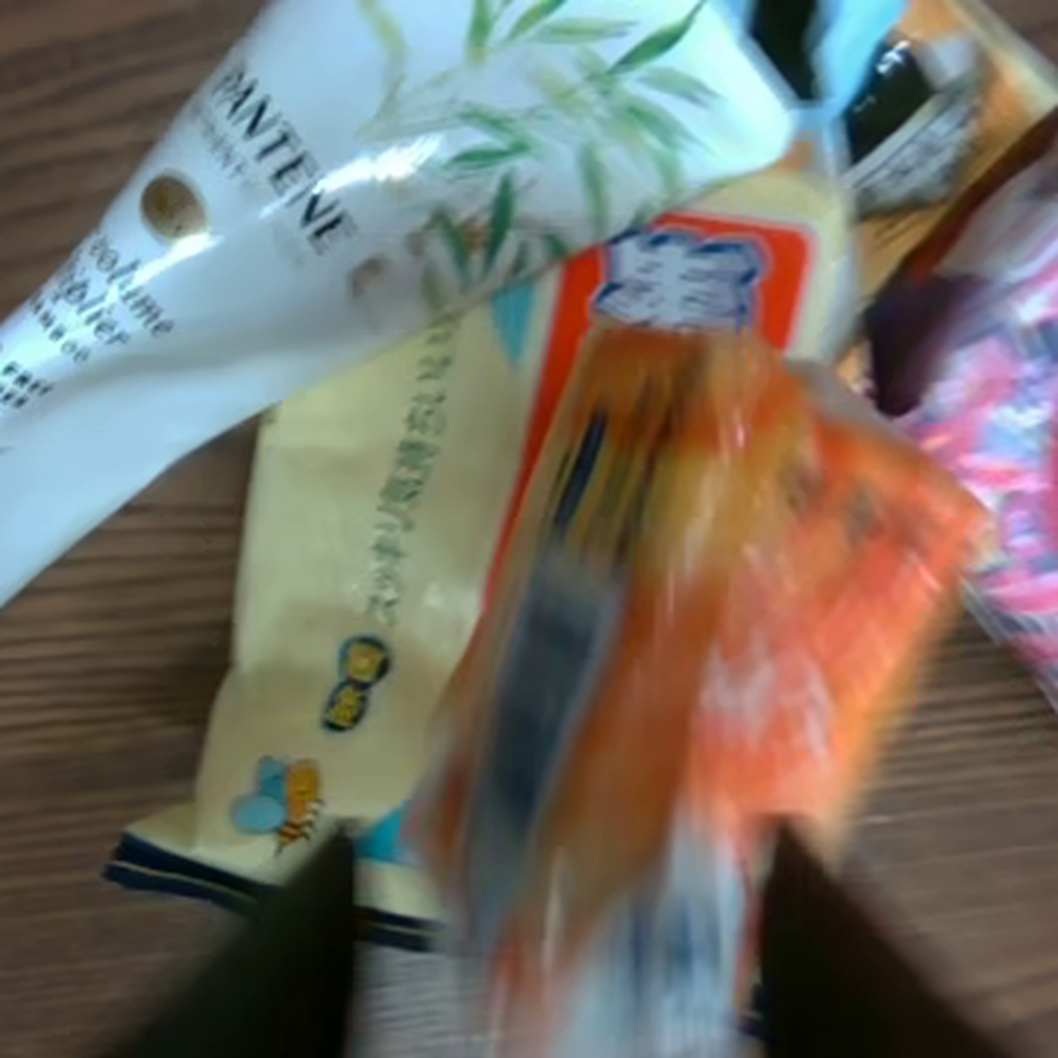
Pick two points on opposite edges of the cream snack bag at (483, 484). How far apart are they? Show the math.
Actual size ≈ 15.0 cm
Edge pixels: (193, 895), (675, 213)
Size in pixels = √((675 - 193)² + (895 - 213)²) = 835 px
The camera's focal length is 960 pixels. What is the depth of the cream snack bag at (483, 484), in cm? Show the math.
Depth = focal length × actual size / size in pixels = 960 × 15.0 / 835 = 17.2 cm
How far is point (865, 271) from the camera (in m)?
0.16
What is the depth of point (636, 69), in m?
0.14
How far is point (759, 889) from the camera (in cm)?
8.3
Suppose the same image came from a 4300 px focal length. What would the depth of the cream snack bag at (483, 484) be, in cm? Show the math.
Depth = focal length × actual size / size in pixels = 4300 × 15.0 / 835 = 77.2 cm
